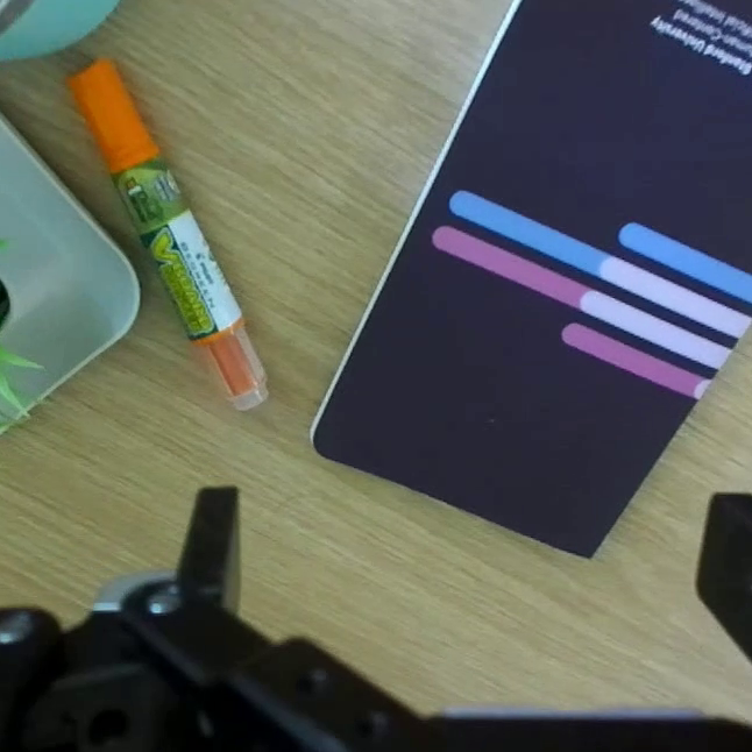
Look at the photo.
Input: Would the orange marker go between two walls 0.04m apart?
Output: Yes
Input: Measure longest side of the orange marker. Report lengths in m. Leave out the unit.
Output: 0.129
Input: Find the depth of the orange marker. Report lengths in m. Leave out the unit.
Output: 0.296
